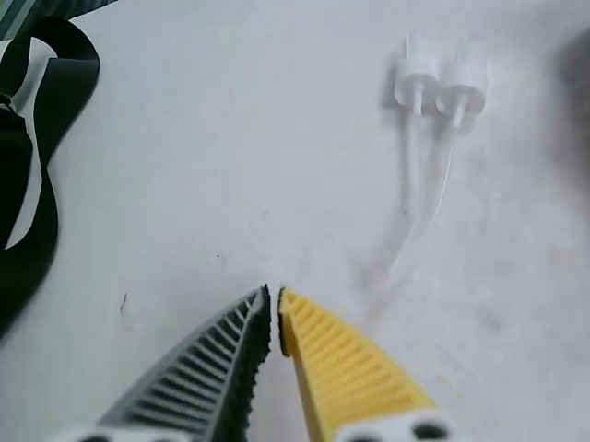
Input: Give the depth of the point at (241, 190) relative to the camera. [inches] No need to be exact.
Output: 10 in
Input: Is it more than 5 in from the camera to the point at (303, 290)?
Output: yes
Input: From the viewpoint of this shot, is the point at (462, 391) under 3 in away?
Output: no
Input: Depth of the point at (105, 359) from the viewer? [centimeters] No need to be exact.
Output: 24 cm
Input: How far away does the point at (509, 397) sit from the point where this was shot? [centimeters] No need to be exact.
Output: 16 cm
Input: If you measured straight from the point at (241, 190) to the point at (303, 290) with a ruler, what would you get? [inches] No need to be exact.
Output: 3 in
